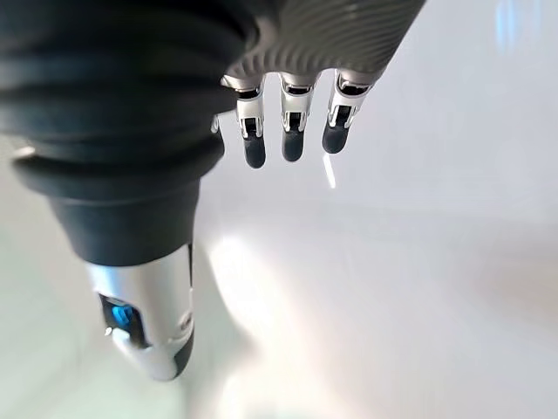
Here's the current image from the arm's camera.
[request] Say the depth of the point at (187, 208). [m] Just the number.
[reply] 0.065
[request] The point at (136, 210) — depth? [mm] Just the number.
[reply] 55
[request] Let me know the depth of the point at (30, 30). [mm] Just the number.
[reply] 38
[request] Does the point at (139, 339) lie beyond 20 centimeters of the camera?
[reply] no
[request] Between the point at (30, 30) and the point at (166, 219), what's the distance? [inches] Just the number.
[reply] 1.4
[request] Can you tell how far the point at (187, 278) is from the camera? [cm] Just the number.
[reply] 7.8
